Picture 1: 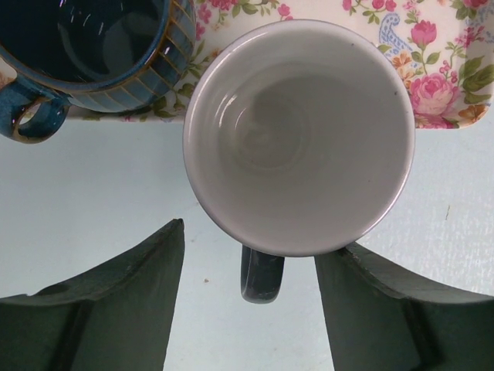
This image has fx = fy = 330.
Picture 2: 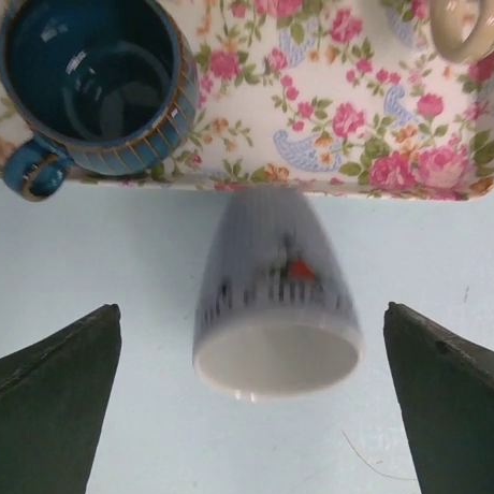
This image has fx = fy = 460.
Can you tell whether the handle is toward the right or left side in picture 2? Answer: left
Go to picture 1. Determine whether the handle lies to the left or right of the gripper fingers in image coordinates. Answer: left
